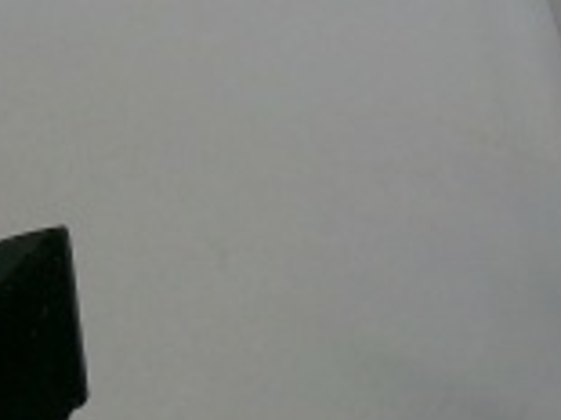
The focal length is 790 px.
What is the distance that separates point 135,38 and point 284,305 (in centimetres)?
14.5

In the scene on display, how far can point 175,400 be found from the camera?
0.665 feet

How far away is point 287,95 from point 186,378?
109mm

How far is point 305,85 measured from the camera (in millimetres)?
274

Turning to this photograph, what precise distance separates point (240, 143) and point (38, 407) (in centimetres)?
17.9

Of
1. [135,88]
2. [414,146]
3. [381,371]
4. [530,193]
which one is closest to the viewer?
[381,371]

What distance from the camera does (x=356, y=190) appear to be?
23.7 cm

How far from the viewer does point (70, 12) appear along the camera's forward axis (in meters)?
0.330

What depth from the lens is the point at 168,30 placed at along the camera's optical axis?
31.1cm

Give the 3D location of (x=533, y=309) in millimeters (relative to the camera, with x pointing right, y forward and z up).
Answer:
(66, 199, -26)

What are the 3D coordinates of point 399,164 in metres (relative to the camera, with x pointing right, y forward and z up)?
(0.037, 0.241, 0.014)

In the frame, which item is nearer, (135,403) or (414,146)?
(135,403)

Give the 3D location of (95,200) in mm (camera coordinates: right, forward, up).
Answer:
(-57, 255, 3)

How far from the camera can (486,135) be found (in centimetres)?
24.1

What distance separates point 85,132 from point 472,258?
0.142 m

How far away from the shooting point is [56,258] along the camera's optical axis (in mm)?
92

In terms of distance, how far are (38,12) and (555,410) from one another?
0.852 ft

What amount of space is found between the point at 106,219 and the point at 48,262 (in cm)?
16.1

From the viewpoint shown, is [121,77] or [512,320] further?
[121,77]

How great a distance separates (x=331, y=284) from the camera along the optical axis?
0.216m

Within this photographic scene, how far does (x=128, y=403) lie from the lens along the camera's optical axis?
0.671 feet

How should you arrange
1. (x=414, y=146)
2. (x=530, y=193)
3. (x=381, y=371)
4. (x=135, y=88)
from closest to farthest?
(x=381, y=371) < (x=530, y=193) < (x=414, y=146) < (x=135, y=88)

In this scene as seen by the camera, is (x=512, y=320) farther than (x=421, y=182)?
No
